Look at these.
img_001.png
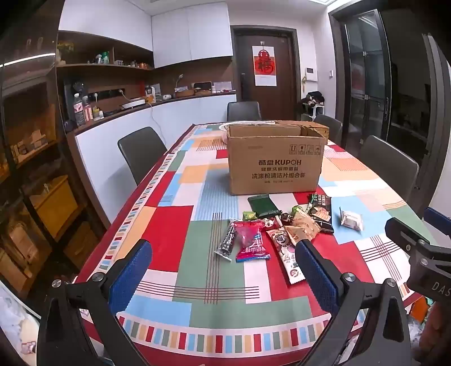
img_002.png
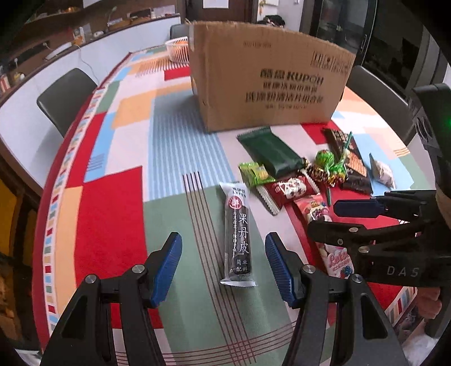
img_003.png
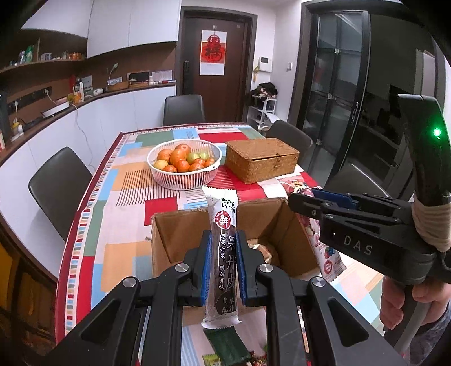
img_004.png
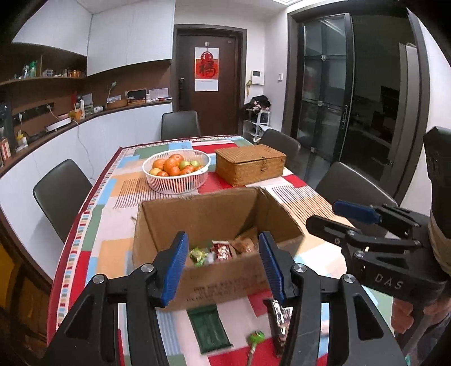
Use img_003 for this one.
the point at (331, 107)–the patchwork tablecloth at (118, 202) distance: 68.6 inches
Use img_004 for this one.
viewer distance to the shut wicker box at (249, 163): 22.7 inches
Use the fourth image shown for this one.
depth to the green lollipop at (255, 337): 7.6 inches
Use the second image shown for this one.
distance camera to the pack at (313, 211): 6.2 inches
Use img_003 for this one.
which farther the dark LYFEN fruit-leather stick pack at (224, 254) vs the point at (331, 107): the point at (331, 107)
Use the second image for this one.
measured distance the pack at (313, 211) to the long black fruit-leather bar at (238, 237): 3.2 inches
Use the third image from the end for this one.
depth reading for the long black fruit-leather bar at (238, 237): 5.5 inches
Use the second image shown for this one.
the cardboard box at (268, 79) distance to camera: 6.7 inches
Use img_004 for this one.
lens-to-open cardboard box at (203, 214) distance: 12.6 inches
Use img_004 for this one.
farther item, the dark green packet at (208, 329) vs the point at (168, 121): the point at (168, 121)
